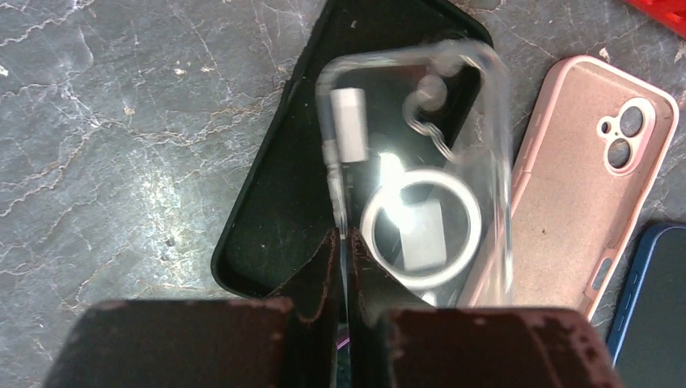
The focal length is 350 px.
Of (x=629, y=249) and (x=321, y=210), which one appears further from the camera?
(x=629, y=249)

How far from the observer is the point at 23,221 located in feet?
0.46

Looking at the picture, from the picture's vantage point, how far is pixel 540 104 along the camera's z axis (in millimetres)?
167

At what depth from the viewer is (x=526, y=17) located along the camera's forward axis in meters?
0.16

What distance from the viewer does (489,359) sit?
30 millimetres

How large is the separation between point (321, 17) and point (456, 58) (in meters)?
0.06

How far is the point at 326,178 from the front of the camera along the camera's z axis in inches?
6.13

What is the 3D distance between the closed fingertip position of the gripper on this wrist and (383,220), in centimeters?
2.3

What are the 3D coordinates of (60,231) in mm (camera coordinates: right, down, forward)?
(-119, 15, 143)

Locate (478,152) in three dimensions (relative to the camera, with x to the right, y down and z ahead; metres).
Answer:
(0.063, -0.020, 0.168)

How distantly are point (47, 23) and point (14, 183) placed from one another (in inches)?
2.49

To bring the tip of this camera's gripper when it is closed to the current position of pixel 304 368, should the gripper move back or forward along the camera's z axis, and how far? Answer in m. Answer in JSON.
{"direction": "back", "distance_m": 0.105}

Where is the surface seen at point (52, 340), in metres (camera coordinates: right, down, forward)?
(-0.129, 0.064, 0.151)

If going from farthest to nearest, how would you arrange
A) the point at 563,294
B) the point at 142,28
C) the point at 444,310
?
1. the point at 563,294
2. the point at 142,28
3. the point at 444,310

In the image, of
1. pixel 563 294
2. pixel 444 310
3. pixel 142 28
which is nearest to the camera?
pixel 444 310

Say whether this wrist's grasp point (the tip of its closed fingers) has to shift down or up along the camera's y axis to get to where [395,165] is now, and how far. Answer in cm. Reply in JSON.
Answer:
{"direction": "up", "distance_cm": 3.2}

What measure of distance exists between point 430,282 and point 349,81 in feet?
0.34

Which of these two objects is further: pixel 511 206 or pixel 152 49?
pixel 511 206

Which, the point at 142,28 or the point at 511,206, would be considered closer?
the point at 142,28

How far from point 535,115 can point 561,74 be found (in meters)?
0.02

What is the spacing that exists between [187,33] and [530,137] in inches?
6.27

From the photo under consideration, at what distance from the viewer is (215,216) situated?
0.15m

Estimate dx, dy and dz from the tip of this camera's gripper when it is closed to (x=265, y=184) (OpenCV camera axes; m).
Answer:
(-0.034, -0.023, 0.001)

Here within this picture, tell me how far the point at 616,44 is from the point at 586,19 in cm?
2.2

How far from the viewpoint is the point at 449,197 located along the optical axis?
16.6 centimetres

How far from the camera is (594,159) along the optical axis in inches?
7.16

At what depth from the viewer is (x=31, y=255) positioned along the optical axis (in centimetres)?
14.3
